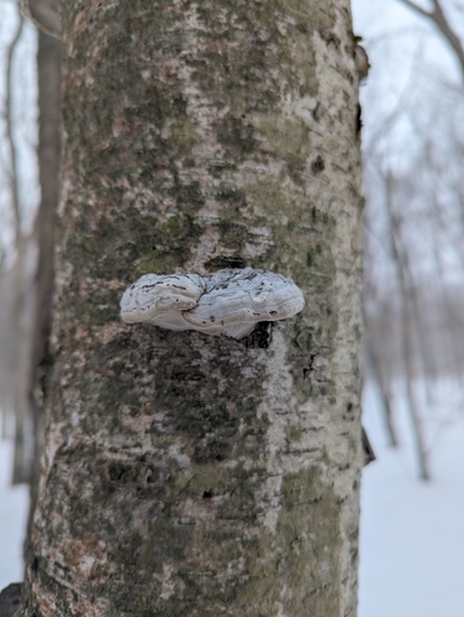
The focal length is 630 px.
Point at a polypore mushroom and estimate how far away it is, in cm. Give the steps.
Position in the image: (211, 301)
Edges: (121, 304), (302, 298)
Size in the image = √((302 − 121)² + (304 − 298)²) = 181 px
Actual size ≈ 14.5 cm
Depth = focal length × actual size ÷ size in the image = 630 × 14.5 ÷ 181 = 50.5 cm
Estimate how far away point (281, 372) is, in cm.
55.4
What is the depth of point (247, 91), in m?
0.574
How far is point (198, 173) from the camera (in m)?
0.558
